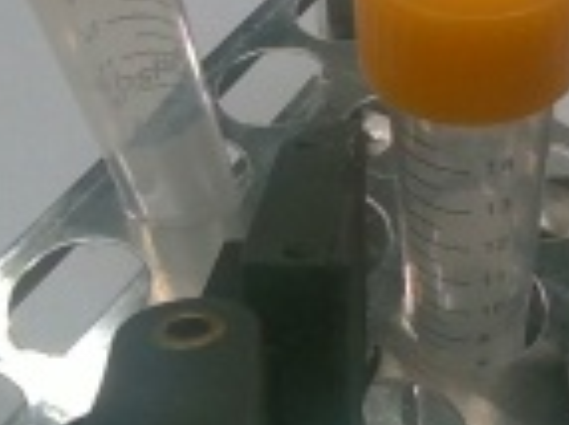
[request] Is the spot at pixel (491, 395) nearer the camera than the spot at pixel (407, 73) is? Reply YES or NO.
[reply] NO
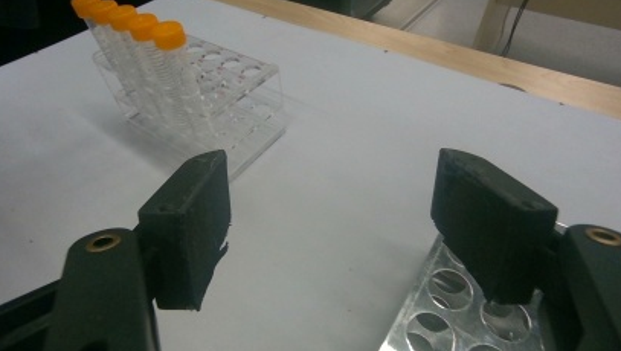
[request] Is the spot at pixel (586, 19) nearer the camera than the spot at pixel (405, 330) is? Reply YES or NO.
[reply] NO
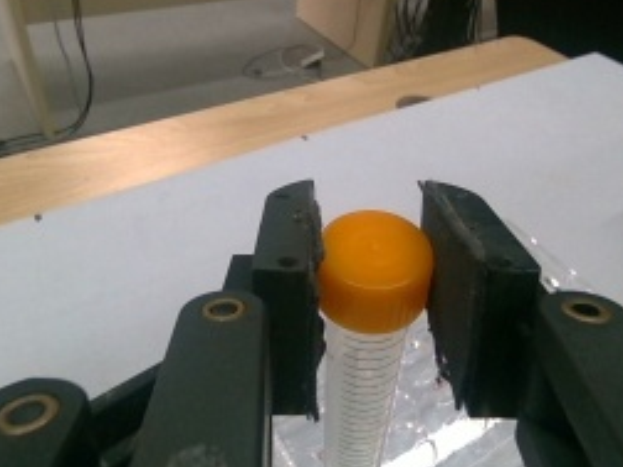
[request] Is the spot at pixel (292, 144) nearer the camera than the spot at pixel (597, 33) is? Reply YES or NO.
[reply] YES
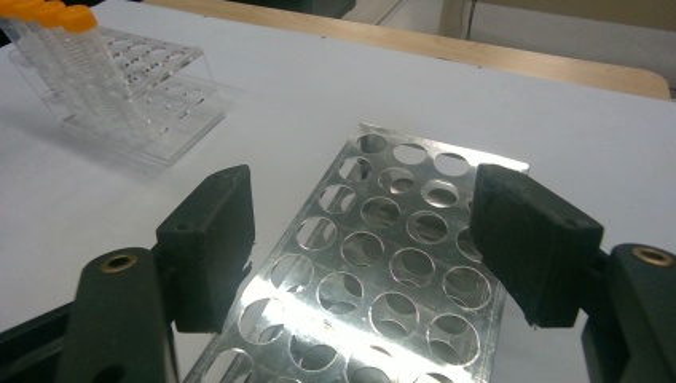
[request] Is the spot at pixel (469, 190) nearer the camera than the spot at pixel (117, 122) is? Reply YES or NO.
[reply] YES
